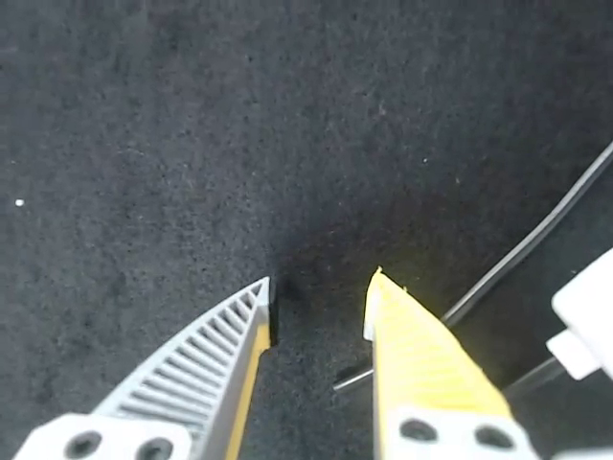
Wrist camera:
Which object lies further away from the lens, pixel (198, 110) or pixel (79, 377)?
pixel (79, 377)
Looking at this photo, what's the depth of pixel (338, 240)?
around 12.3 centimeters
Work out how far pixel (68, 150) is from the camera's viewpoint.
around 12.5 centimeters
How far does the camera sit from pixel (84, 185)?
around 12.7 centimeters
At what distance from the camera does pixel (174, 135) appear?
around 12.1 centimeters
